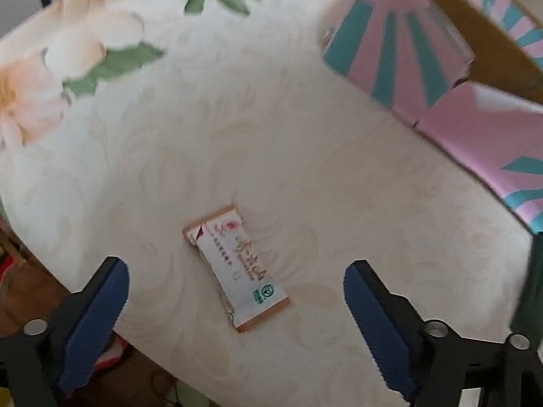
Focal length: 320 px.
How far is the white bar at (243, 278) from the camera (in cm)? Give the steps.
Actual span ~ 5.6 cm
Edges: (209, 215), (264, 318)
Span in pixels = sqrt((264 - 209)**2 + (318 - 215)**2) = 117 px
Depth = focal length * actual span / span in pixels = 320 * 5.6 / 117 = 15.3 cm
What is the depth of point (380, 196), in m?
0.179
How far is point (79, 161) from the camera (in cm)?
16.2
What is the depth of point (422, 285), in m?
0.156
